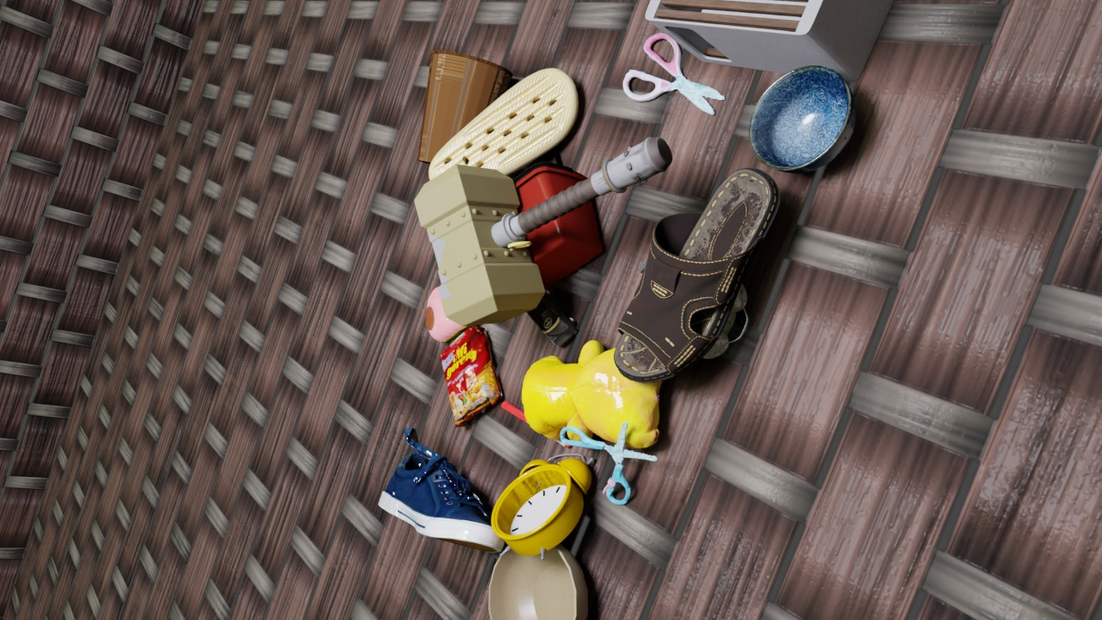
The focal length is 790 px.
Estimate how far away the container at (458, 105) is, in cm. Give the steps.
Opposite edges: (432, 51), (432, 158)
True size parallel to the image plane ≈ 17.1 cm
Size in pixels = 158 - 51 = 107 px
Distance = focal length * true size / size in pixels = 790 * 17.1 / 107 = 126.3 cm
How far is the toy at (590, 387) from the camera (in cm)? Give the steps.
Opposite edges: (520, 395), (658, 395)
True size parallel to the image plane ≈ 16.8 cm
Size in pixels = 658 - 520 = 138 px
Distance = focal length * true size / size in pixels = 790 * 16.8 / 138 = 96.2 cm
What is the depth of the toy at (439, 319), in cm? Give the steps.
Opposite edges: (430, 292), (459, 332)
True size parallel to the image plane ≈ 7.6 cm
Size in pixels = sqrt((459 - 430)^2 + (332 - 292)^2) = 49 px
Distance = focal length * true size / size in pixels = 790 * 7.6 / 49 = 122.5 cm
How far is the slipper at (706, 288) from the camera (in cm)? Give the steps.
Opposite edges: (740, 169), (642, 381)
True size parallel to the image plane ≈ 25.2 cm
Size in pixels = sqrt((740 - 642)^2 + (381 - 169)^2) = 234 px
Distance = focal length * true size / size in pixels = 790 * 25.2 / 234 = 85.1 cm
